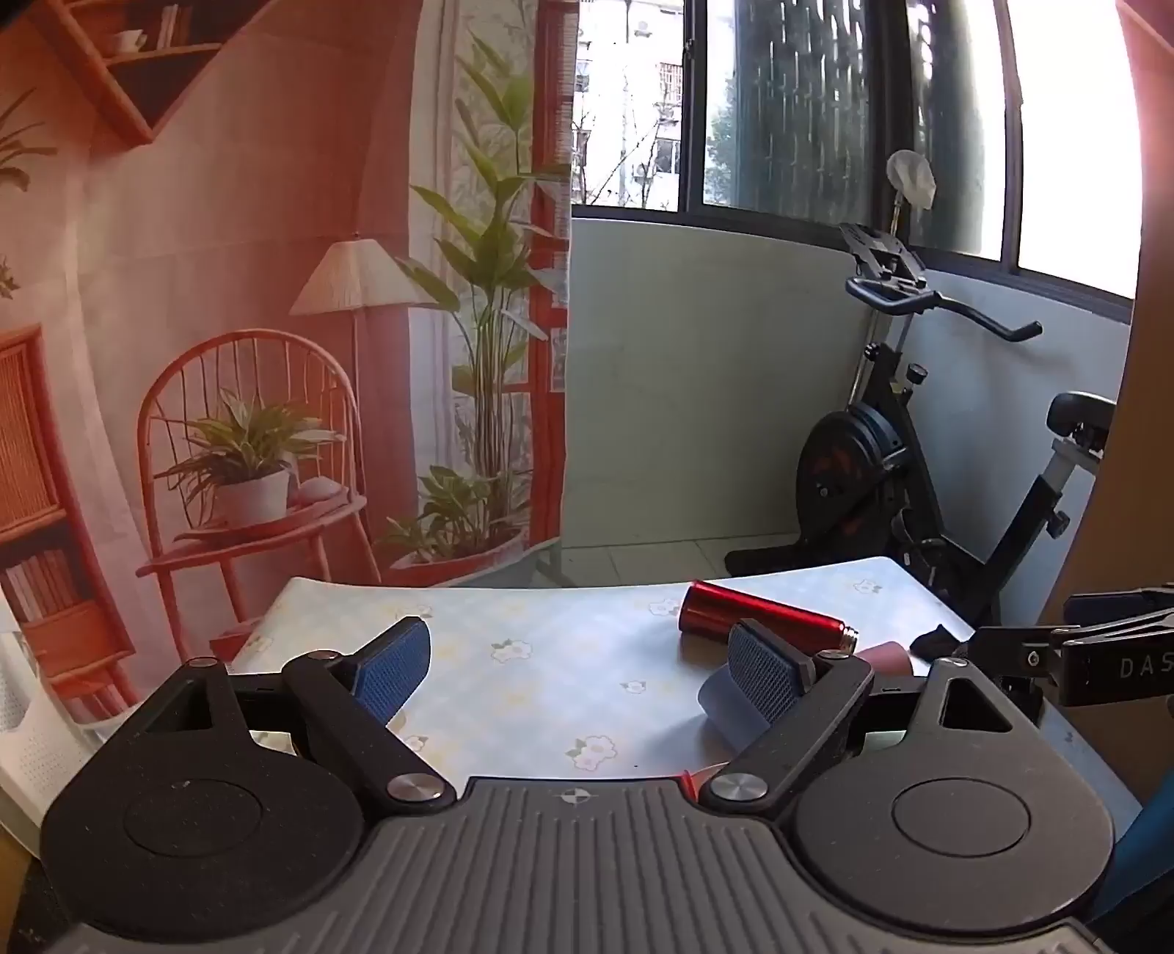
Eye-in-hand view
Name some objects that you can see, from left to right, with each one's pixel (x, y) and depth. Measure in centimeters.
printed curtain: [282, 283], 72.2 cm
red plastic object: [709, 610], 57.0 cm
black exercise bike: [864, 486], 124.2 cm

